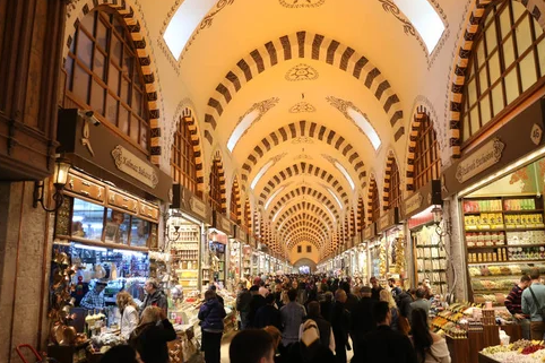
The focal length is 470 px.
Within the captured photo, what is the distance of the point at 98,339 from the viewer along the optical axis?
195 inches

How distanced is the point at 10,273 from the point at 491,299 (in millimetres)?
6938

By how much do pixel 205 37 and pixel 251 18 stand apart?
48.3 inches

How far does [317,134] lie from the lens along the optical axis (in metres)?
17.4

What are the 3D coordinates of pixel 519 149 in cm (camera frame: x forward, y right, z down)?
(505, 269, -34)

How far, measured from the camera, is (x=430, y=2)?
300 inches

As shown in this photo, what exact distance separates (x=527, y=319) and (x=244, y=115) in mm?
9858

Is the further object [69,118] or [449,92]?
[449,92]

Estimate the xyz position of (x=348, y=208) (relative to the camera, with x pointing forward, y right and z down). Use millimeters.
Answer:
(23466, 3828, 1362)

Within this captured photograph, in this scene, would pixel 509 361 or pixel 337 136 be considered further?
pixel 337 136

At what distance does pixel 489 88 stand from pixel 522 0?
1.63 meters

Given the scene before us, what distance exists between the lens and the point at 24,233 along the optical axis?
403 cm

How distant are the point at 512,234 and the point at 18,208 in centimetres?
776

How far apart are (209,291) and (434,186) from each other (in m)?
4.31

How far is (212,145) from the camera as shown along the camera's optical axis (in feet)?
39.6

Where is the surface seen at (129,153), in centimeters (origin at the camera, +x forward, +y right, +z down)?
(605, -182, -36)

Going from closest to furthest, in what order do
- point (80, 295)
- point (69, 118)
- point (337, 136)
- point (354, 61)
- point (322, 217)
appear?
point (69, 118) → point (80, 295) → point (354, 61) → point (337, 136) → point (322, 217)

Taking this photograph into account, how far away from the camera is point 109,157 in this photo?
5.35 metres

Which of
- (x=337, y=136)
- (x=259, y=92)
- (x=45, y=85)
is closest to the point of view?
(x=45, y=85)

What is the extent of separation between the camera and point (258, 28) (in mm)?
10410

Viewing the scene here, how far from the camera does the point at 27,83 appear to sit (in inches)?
142

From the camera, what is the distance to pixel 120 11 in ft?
21.5
